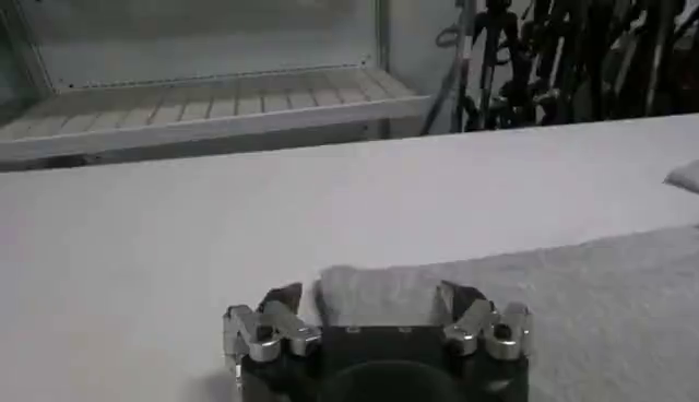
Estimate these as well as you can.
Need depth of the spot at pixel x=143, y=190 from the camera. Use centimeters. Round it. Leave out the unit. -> 35
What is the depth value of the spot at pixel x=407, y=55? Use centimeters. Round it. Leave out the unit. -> 108
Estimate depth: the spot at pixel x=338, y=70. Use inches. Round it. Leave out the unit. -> 41
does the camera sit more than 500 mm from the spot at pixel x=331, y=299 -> No
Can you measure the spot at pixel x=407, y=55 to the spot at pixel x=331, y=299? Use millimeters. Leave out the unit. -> 1012
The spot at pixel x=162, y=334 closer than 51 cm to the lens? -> Yes
